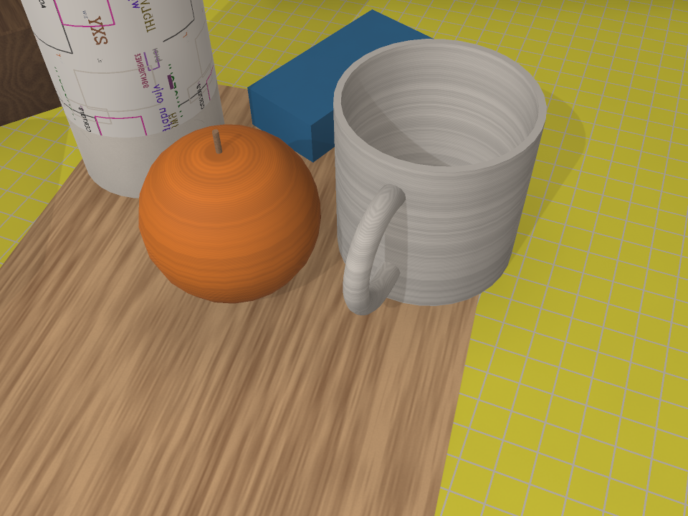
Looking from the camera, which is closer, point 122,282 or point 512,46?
point 122,282

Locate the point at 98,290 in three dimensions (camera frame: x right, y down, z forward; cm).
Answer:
(-11.1, 1.5, 32.9)

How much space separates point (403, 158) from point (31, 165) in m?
0.197

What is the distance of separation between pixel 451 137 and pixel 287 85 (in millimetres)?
95

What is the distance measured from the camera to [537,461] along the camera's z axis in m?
0.274

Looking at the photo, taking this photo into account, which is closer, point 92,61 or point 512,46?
point 92,61

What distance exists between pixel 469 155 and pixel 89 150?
18.4 centimetres

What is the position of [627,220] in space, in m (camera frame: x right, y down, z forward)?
(0.138, -0.018, 0.353)

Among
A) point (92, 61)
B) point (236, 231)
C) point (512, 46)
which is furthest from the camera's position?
point (512, 46)

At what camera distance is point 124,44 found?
0.982 ft

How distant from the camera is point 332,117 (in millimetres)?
373

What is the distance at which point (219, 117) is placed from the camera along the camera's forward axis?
14.56 inches

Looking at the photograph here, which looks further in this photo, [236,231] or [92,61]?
[92,61]

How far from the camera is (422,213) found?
276mm

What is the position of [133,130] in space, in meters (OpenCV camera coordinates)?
(-0.097, -0.059, 0.332)

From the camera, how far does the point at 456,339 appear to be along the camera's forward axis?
12.18 inches

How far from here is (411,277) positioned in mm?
307

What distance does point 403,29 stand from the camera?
0.416 m

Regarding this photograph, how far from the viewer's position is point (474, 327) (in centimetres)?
31.3

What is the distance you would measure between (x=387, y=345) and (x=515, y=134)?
0.107 m

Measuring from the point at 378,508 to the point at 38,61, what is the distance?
0.965 ft

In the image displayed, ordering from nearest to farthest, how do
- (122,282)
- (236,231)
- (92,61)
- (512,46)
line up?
(236,231) < (92,61) < (122,282) < (512,46)

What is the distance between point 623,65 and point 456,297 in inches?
8.32
